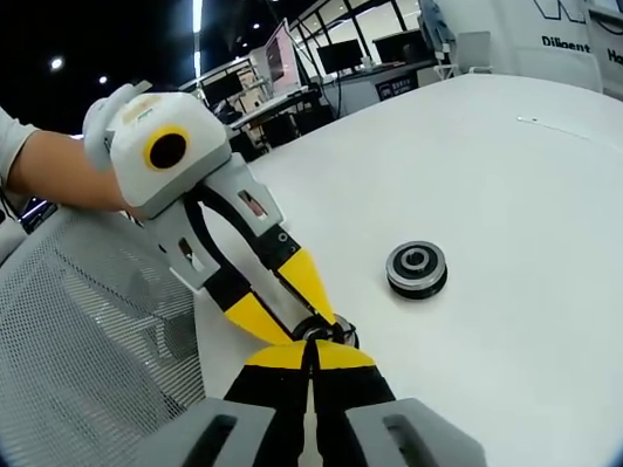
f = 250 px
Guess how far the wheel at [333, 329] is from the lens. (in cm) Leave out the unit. 14.0
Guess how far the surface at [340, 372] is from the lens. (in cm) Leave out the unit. 7.7
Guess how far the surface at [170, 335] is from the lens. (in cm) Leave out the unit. 20.0
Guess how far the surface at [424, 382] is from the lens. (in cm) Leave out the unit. 10.9
